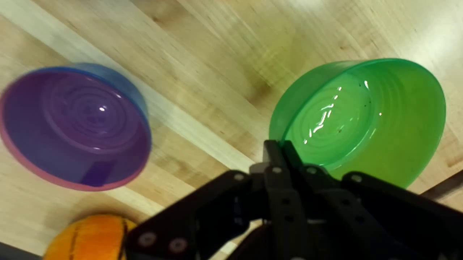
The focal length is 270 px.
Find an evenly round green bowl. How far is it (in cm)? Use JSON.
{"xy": [358, 120], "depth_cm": 21.4}
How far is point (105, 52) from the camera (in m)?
0.239
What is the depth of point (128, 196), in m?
0.334
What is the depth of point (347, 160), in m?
0.229
